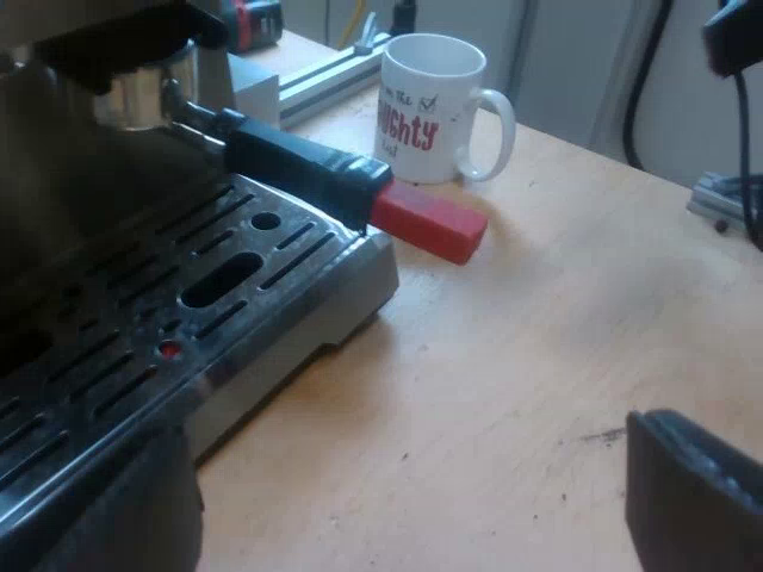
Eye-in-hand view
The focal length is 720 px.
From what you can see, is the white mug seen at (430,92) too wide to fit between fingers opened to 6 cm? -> Yes
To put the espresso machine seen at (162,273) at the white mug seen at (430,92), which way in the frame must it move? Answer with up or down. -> Up
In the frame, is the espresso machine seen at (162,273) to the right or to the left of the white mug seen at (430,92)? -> Left
